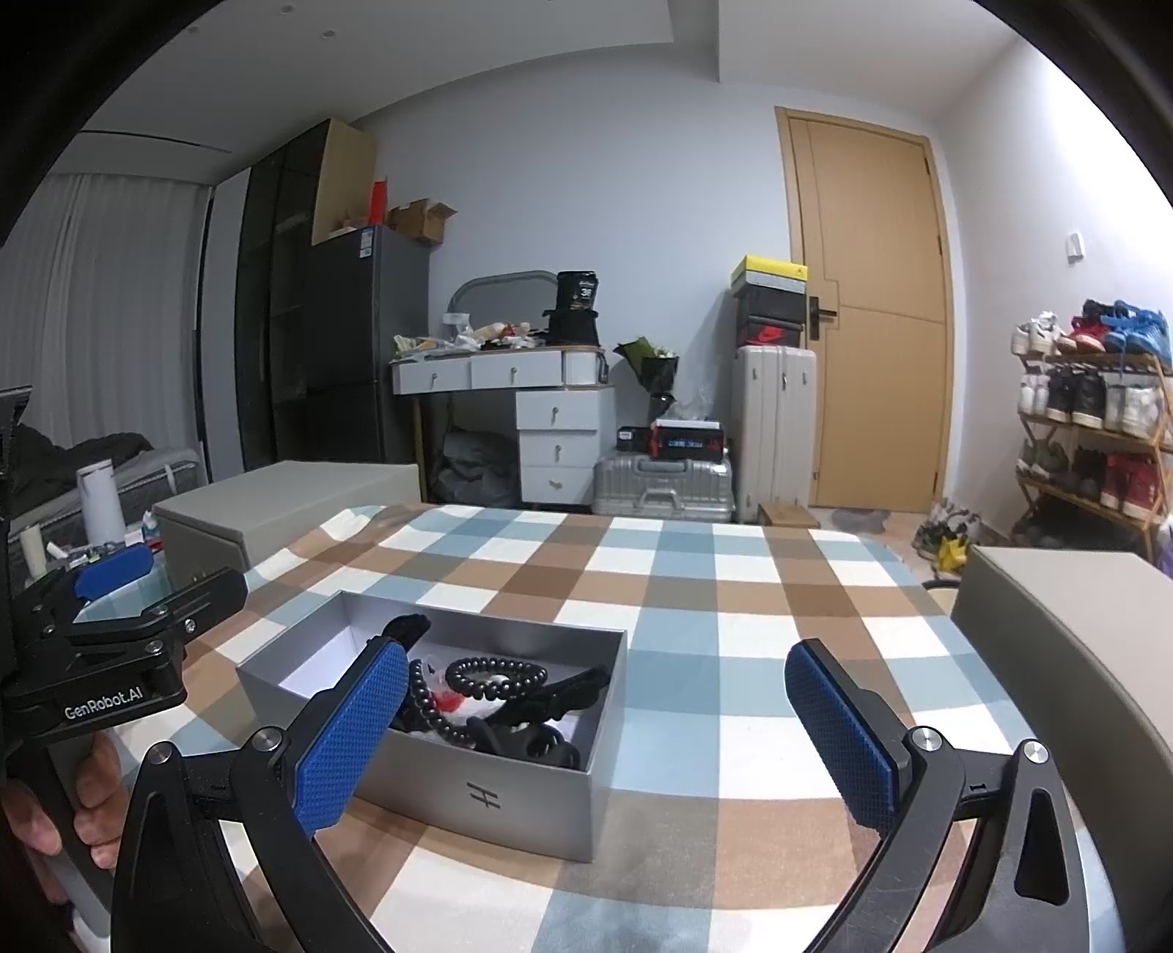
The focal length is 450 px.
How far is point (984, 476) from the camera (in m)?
1.527
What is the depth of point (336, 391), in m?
1.852
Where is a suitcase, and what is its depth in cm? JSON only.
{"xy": [633, 484], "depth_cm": 148.0}
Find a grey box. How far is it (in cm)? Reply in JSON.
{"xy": [506, 802], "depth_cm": 13.8}
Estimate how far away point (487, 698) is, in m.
0.186
